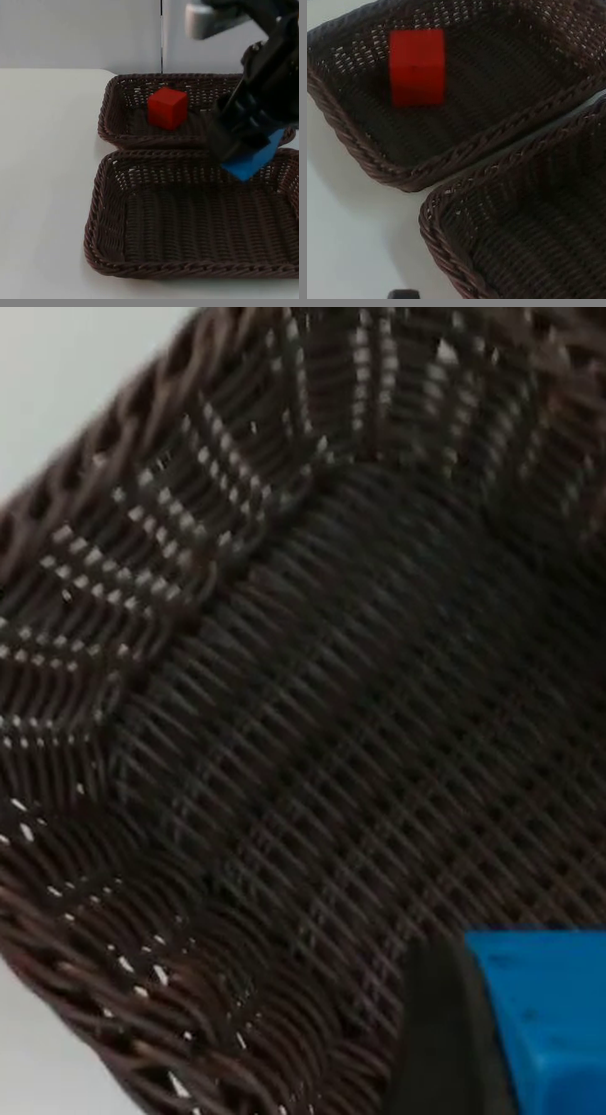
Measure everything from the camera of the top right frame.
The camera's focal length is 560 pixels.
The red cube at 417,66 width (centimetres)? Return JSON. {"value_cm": 4.8}
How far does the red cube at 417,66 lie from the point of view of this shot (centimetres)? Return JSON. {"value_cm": 49.2}
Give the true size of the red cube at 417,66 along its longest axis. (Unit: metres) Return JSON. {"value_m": 0.068}
